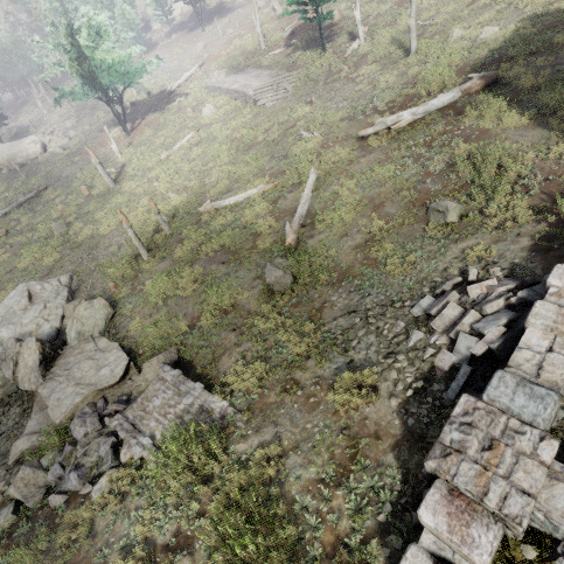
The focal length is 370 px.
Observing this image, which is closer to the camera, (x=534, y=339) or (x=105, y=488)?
(x=534, y=339)

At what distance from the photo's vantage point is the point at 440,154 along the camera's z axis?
12.9 metres

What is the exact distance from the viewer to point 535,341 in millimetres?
5930

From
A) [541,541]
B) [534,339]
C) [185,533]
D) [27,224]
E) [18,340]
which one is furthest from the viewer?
[27,224]

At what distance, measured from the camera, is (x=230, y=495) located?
7.13m

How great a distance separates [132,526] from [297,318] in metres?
6.00

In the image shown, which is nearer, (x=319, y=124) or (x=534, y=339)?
(x=534, y=339)

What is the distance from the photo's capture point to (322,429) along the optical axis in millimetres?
7378

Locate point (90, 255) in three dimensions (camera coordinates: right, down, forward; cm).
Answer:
(-1006, -141, 2016)

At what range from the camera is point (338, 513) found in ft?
20.3

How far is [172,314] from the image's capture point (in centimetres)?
1310

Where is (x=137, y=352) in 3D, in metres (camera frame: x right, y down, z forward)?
(-4.79, 2.34, 12.60)

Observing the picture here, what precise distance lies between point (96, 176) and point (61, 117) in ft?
114

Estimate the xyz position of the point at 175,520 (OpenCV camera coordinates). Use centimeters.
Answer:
(-207, 468, 736)

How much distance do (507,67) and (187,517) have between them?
17983mm

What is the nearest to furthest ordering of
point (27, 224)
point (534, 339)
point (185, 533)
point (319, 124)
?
point (534, 339), point (185, 533), point (319, 124), point (27, 224)

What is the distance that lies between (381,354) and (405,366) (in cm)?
70

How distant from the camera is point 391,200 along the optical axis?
12.4 m

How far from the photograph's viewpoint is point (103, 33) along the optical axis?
31.3 metres

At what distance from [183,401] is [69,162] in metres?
36.2

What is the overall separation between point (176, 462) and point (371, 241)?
317 inches

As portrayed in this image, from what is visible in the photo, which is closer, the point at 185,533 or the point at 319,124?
the point at 185,533

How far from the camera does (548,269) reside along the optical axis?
7815mm
